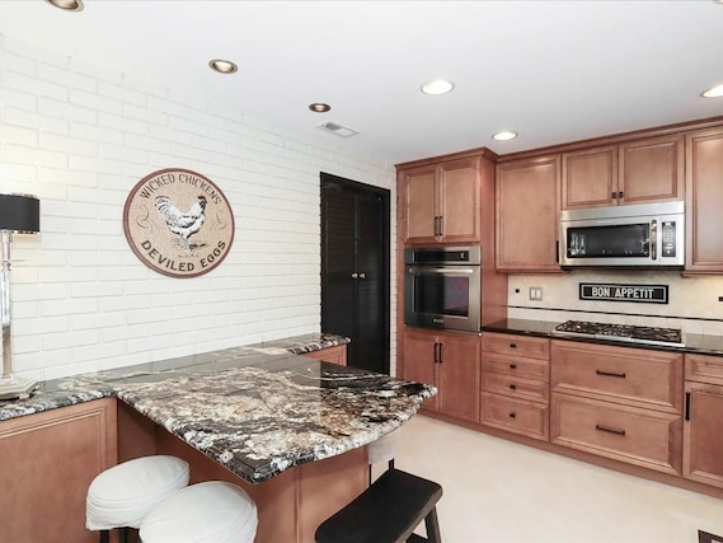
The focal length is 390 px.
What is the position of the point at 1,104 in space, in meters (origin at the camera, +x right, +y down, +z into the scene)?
(-1.53, -0.71, 1.75)

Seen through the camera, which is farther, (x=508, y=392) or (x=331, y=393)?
(x=508, y=392)

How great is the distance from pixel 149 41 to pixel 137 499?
6.12 ft

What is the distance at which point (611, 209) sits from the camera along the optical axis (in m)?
2.87

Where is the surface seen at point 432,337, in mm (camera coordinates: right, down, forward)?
(660, 608, 3587)

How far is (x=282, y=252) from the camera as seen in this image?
288 cm

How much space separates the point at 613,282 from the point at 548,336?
2.64 feet

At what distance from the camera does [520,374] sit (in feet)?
10.0

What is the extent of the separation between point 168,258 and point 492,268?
2.57 metres

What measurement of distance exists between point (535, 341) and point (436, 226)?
1.30m

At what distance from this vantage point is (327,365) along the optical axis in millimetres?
2060

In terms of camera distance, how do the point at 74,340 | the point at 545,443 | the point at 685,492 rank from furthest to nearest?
1. the point at 545,443
2. the point at 685,492
3. the point at 74,340

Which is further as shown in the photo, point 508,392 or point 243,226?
point 508,392

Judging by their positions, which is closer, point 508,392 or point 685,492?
point 685,492

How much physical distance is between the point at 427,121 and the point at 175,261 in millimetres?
1836

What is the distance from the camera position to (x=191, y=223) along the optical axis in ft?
7.72

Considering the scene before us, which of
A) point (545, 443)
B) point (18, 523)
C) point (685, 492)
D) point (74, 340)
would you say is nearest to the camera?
point (18, 523)

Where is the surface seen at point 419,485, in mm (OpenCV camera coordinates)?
(207, 750, 1370)

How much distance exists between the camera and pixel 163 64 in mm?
1998

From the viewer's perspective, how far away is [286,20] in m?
1.61

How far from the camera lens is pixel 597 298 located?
3212mm

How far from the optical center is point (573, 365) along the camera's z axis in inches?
110

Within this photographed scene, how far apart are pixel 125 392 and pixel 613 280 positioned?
135 inches
